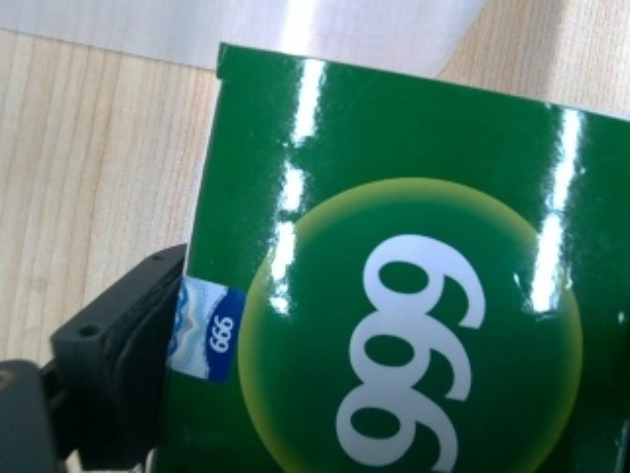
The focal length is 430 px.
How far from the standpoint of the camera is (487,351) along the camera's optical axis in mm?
68

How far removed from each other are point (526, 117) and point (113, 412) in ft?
0.26

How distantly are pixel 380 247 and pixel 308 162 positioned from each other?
0.02 meters

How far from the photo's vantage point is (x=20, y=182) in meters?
0.15

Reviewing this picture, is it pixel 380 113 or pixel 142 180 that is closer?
pixel 380 113

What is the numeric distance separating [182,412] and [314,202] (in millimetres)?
42

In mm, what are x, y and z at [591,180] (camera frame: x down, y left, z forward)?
(-9, -45, 65)

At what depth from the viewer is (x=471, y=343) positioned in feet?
0.22

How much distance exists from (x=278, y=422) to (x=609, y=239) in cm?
6.2

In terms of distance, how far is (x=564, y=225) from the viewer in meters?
0.07

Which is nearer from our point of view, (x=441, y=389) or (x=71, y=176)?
(x=441, y=389)

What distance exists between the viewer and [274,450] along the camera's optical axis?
0.07m

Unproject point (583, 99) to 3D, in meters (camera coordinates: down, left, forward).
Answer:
(-0.046, -0.091, 0.137)

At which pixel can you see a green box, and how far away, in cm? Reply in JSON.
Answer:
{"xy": [424, 274], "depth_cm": 6.8}

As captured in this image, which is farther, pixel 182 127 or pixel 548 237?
pixel 182 127

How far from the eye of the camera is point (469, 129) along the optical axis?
6.7cm

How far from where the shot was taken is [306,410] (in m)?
0.07

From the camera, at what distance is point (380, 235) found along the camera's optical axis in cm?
6.9
